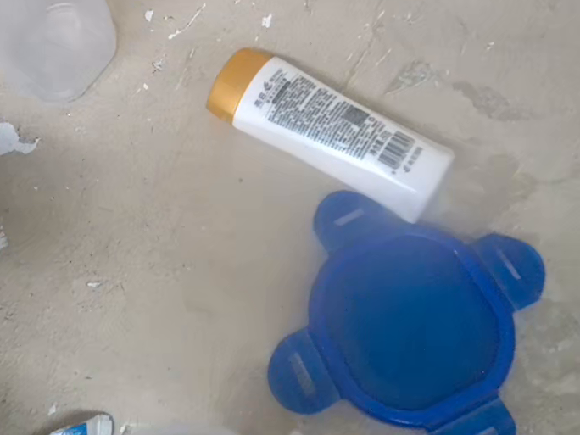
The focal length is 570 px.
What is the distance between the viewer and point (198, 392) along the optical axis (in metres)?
0.261

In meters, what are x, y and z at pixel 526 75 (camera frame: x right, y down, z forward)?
(0.117, -0.068, 0.325)

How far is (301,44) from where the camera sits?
1.088ft

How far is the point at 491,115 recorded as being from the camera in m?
0.316

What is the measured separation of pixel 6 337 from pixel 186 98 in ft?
0.506

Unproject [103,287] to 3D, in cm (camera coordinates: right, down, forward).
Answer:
(-9.5, 3.3, 27.7)

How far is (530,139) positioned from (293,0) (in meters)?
0.144

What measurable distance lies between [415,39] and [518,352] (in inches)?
6.31

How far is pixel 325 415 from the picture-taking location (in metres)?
0.260

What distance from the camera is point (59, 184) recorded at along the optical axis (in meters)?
0.297

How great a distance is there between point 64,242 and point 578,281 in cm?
24.4

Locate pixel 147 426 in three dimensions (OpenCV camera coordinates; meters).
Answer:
(-0.066, 0.090, 0.255)

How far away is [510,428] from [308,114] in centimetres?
15.3

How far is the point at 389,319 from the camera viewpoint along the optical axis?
10.65 inches

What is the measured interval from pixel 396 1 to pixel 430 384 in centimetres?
19.8

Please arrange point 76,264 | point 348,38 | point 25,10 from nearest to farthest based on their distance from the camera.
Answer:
point 25,10 → point 76,264 → point 348,38

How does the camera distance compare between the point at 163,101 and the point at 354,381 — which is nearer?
the point at 354,381

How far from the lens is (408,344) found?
267 mm

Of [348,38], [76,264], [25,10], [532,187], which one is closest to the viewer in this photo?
[25,10]

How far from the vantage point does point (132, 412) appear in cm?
25.7

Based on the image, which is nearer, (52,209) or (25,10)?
(25,10)

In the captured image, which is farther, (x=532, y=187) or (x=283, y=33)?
(x=283, y=33)

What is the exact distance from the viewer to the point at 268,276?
0.282 m
